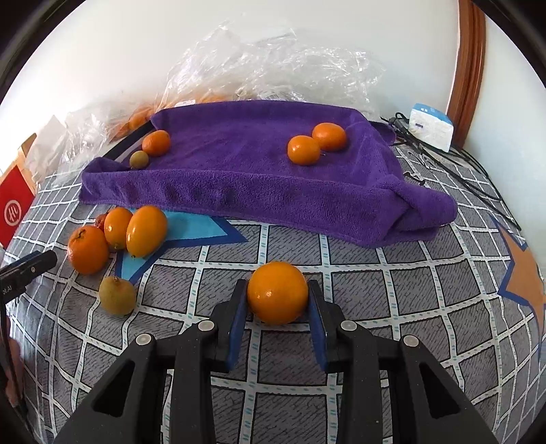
Which object lies further away from the lens, the grid-patterned grey fabric cover at column 391, row 307 or the purple terry towel at column 245, row 178? Reply in plain English. The purple terry towel is deeper.
Which object lies further away from the lens, point column 450, row 243 or point column 407, row 97? Reply in plain English. Point column 407, row 97 is deeper.
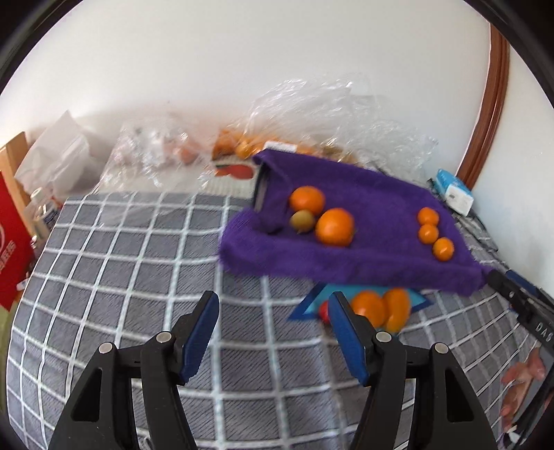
Which object lies further away from the lens, the checked bed cover at column 121, row 249 or the purple towel at column 374, row 221? Reply in plain English. The purple towel is deeper.
Which object lies further away from the lens, point column 133, row 96 or point column 178, row 139? Reply in plain English. Point column 133, row 96 is deeper.
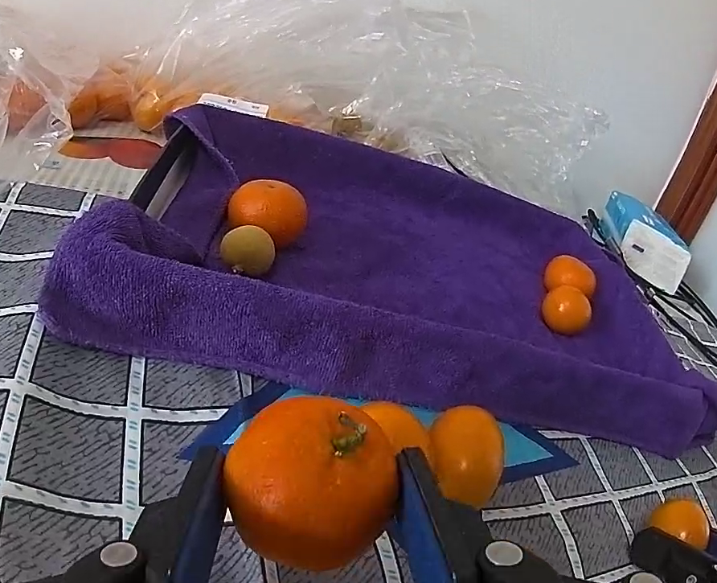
Which object lies further away from the lens, the purple towel at column 398, row 273 or the small green-brown fruit at column 247, row 249? Reply in plain English. The purple towel is deeper.
Which object lies further away from the lens, point column 304, row 361 or the green stem at column 352, row 438? Reply in plain English. Point column 304, row 361 is deeper.
